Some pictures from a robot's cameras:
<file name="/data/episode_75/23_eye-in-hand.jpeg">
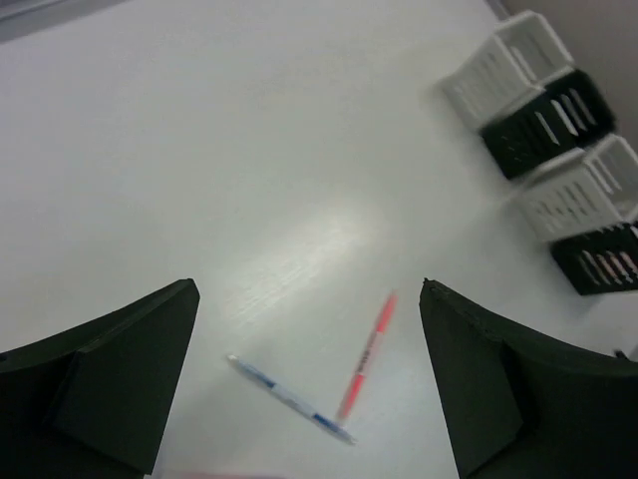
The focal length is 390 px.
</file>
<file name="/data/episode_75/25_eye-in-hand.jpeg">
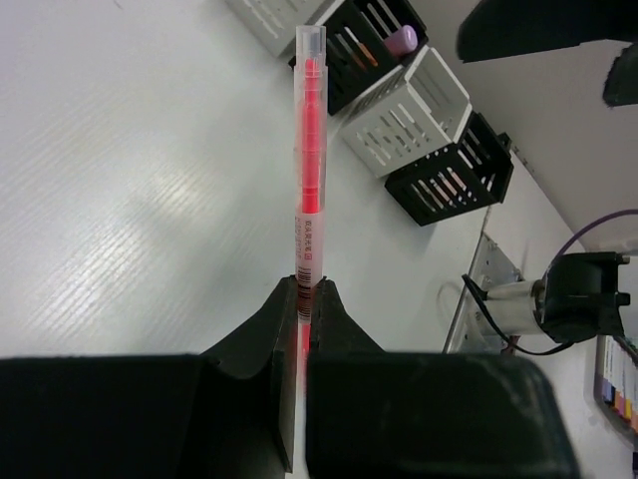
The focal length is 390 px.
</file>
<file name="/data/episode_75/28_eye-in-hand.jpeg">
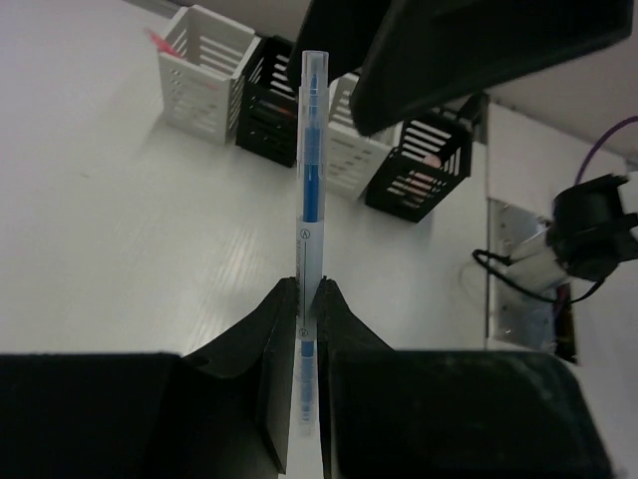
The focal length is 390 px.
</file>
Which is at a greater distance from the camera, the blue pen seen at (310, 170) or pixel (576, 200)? pixel (576, 200)
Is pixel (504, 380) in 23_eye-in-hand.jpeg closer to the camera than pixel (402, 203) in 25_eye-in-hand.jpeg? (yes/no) yes
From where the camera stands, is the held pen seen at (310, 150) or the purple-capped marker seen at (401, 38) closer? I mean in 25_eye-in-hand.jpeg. held pen
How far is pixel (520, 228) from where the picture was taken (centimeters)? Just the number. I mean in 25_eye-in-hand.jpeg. 63.0
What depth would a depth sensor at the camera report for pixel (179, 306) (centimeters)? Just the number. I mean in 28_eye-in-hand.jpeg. 37.9
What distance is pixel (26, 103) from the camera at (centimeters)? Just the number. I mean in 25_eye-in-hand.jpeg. 27.4
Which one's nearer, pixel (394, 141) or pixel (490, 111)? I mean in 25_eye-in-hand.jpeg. pixel (394, 141)
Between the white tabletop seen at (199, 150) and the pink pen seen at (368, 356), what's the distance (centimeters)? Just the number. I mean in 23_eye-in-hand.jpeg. 28.2
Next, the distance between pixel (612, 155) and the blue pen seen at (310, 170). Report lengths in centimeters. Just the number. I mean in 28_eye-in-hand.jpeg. 75.8
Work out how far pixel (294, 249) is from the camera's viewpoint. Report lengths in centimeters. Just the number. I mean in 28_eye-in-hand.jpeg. 43.9
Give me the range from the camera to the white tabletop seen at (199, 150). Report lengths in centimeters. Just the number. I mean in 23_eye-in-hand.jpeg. 41.3
